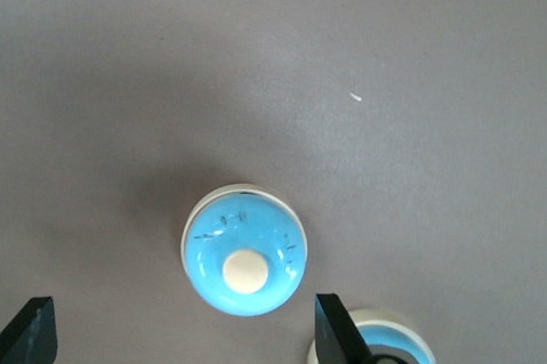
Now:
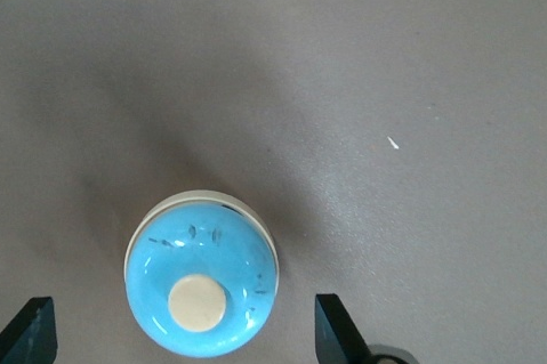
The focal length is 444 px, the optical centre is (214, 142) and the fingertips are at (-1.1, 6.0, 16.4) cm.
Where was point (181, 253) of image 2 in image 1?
[221, 238]
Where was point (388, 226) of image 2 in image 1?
[377, 162]
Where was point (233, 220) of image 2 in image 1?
[252, 201]
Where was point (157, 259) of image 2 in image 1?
[205, 250]
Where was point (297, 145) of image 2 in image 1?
[282, 126]
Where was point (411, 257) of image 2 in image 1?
[406, 181]
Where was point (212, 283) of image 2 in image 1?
[252, 253]
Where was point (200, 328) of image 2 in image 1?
[254, 288]
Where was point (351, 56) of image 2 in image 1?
[298, 42]
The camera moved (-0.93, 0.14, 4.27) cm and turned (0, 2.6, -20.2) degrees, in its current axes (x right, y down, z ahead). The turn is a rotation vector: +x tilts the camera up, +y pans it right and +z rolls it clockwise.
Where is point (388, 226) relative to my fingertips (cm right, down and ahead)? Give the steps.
Match in image 1: (377, 162)
Lens distortion: small
With the camera's turn undone = (377, 162) rotated by (0, -2.6, 20.2) degrees = (338, 212)
Disparity in x = 338 - 388 = -50 px
Pixels from centre = 338 - 214 = 124 px
Depth = (focal length × move right - pixels from centre × move ahead) / disparity = (444 × (-0.93) - 124 × 4.27) / (-50) = (-412.92 - 529.48) / (-50) = -942.4 / (-50) = 18.8 cm
Right of the camera = (x - centre x) × depth / focal length = (388 - 214) × 18.8 / 444 = 7.4 cm
Down from the camera = (y - centre y) × depth / focal length = (226 - 142) × 18.8 / 444 = 3.6 cm
From the fingertips = (right, down, depth) - fingertips = (7.4, 3.6, 18.8) - (-1.1, 6.0, 16.4) = (8.5, -2.4, 2.4) cm
Would the fingertips close on that exact spot? no
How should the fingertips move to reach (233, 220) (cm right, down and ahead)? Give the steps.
Match in image 1: (252, 201)
Lens distortion: small
With the camera's turn undone = (252, 201) rotated by (0, -2.6, 20.2) degrees = (210, 207)
Disparity in x = 210 - 233 = -23 px
Pixels from centre = 210 - 214 = -4 px
Depth = (focal length × move right - pixels from centre × move ahead) / disparity = (444 × (-0.93) - (-4) × 4.27) / (-23) = (-412.92 - (-17.08)) / (-23) = -395.84 / (-23) = 17.2 cm
Right of the camera = (x - centre x) × depth / focal length = (233 - 214) × 17.2 / 444 = 0.7 cm
Down from the camera = (y - centre y) × depth / focal length = (220 - 142) × 17.2 / 444 = 3.0 cm
From the fingertips = (right, down, depth) - fingertips = (0.7, 3.0, 17.2) - (-1.1, 6.0, 16.4) = (1.8, -3.0, 0.8) cm
Would the fingertips close on that exact spot? no
